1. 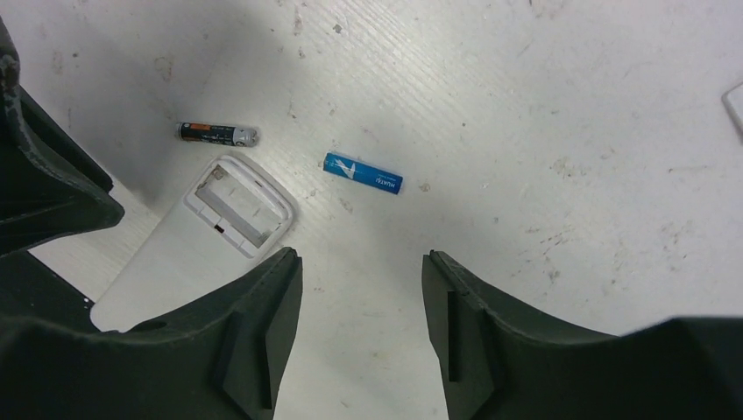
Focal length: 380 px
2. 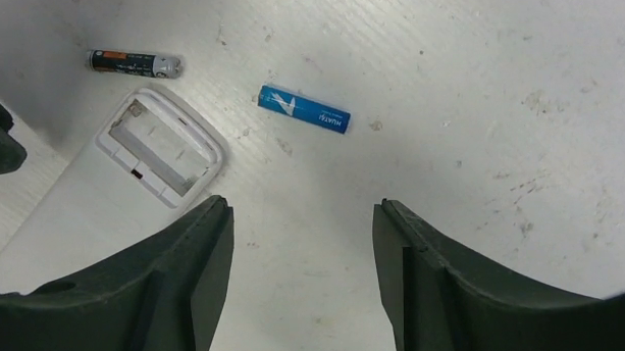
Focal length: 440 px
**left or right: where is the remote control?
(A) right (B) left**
(B)

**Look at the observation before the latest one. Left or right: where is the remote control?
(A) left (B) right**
(A)

